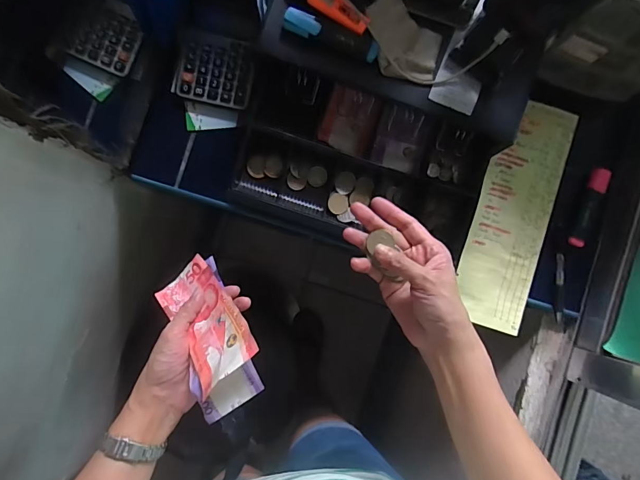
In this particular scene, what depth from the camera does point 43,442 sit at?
52.3 centimetres

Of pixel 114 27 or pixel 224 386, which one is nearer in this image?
pixel 224 386

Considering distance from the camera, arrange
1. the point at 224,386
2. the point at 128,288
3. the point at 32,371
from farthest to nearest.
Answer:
the point at 128,288 → the point at 32,371 → the point at 224,386

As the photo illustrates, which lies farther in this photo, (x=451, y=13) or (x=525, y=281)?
(x=525, y=281)

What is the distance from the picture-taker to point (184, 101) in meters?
0.55

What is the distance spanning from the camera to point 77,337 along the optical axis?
1.821ft

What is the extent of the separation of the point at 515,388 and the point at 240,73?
24.43 inches

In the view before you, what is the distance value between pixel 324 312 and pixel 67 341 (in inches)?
34.94

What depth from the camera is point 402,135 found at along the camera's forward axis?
542 millimetres

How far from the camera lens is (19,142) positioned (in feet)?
1.11

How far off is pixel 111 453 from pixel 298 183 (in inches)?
13.98

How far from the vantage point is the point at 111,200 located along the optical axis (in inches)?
21.15

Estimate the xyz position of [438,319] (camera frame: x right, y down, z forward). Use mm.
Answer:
(102, 69, 338)

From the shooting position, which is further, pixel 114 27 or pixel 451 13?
pixel 114 27

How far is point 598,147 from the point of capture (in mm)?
634

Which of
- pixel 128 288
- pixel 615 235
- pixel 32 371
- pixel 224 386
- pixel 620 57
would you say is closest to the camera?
pixel 224 386

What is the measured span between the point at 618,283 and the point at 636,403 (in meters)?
0.16

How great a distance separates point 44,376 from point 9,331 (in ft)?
0.44

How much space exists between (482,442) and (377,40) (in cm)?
44.4

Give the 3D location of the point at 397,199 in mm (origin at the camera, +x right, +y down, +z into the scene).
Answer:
(104, -54, 541)

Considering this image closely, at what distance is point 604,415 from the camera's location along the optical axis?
1.69 metres

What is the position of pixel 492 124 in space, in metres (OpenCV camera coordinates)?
(0.216, -0.145, 0.512)

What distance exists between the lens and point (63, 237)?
0.45 metres
